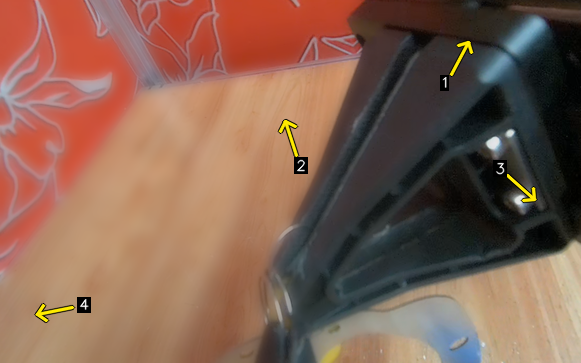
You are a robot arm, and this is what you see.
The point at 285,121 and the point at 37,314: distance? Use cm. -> 36.7
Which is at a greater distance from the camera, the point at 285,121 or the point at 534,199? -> point at 285,121
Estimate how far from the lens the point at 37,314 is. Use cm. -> 41.1
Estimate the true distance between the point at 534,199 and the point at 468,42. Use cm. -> 4.2
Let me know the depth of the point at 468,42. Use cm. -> 7.5
